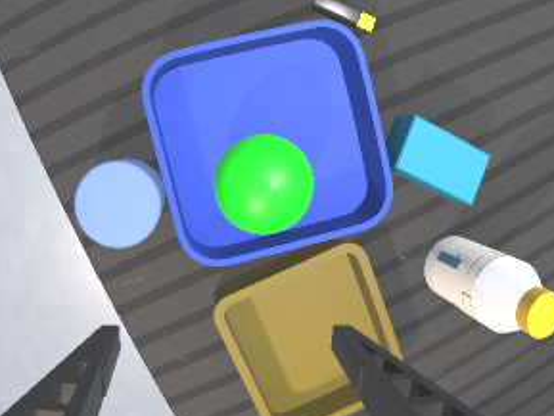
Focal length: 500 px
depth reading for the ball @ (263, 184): 11.8 inches
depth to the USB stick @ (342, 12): 13.9 inches
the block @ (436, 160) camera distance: 13.7 inches
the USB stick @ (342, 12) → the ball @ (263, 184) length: 6.0 inches
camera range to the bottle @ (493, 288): 12.1 inches
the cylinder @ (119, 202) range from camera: 12.0 inches
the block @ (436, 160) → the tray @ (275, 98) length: 4.9 inches
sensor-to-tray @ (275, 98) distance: 14.2 inches
